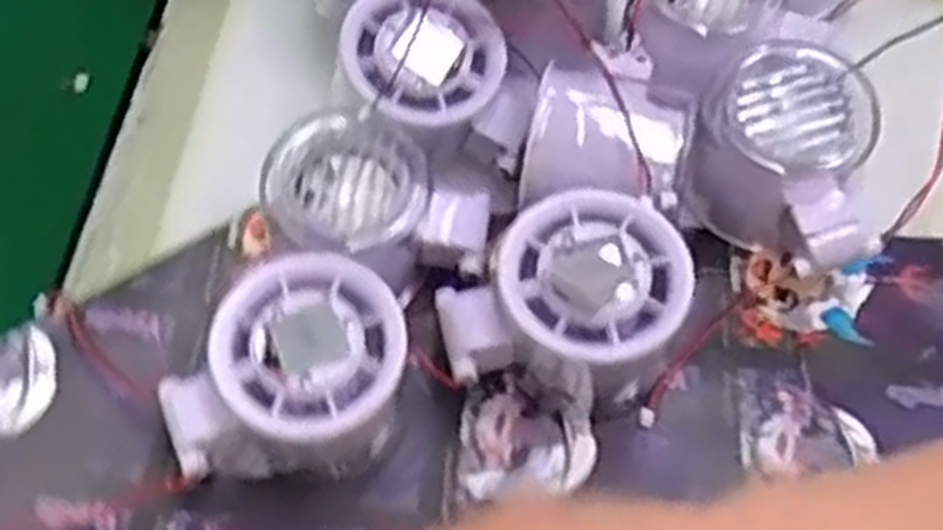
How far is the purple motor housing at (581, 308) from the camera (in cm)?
37.4
